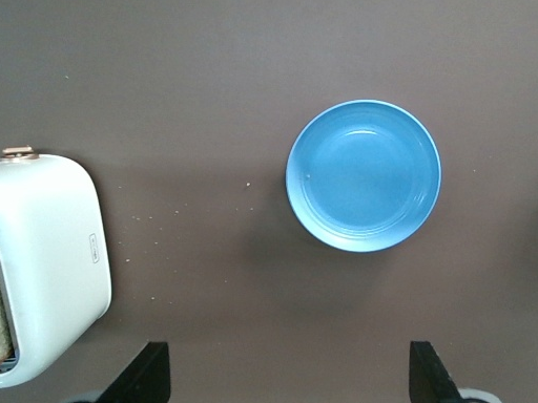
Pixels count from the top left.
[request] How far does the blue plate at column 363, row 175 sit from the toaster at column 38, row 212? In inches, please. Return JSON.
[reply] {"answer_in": 14.5}
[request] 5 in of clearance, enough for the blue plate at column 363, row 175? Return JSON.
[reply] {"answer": false}
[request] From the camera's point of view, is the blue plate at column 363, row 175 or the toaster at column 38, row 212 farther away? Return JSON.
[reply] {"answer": "blue plate"}
